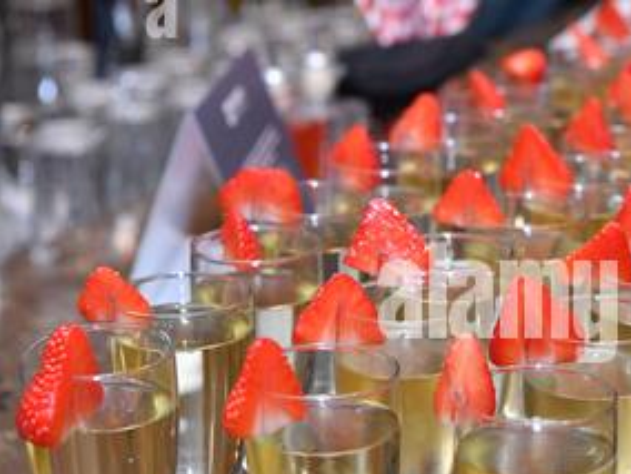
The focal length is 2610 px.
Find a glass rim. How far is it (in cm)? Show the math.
Position in the image: (107, 330)
Edges: (21, 357), (174, 346)
Apparent size = √((174 − 21)² + (357 − 346)²) = 153 px
Physical size ≈ 5.4 cm
Depth = focal length × physical size ÷ apparent size = 2610 × 5.4 ÷ 153 = 92.1 cm
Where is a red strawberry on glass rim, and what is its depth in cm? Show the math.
Position in the image: (58, 388)
Edges: (38, 443), (83, 330)
Apparent size = √((83 − 38)² + (443 − 330)²) = 122 px
Physical size ≈ 4.1 cm
Depth = focal length × physical size ÷ apparent size = 2610 × 4.1 ÷ 122 = 87.7 cm
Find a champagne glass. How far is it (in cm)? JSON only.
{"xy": [272, 321], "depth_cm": 100.6}
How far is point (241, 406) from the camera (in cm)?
87.0
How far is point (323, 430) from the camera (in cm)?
86.3
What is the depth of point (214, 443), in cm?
92.3
